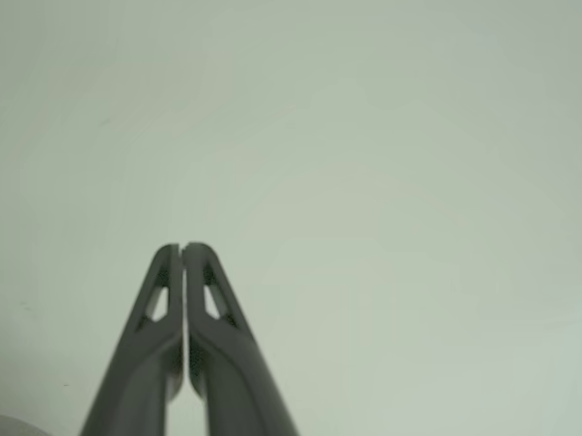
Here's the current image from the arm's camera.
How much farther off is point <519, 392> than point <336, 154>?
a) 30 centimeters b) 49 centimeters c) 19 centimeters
a) 30 centimeters
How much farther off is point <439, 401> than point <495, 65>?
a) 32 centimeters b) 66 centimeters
a) 32 centimeters
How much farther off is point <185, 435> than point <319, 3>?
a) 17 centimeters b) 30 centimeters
b) 30 centimeters
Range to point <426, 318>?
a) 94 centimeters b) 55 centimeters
a) 94 centimeters
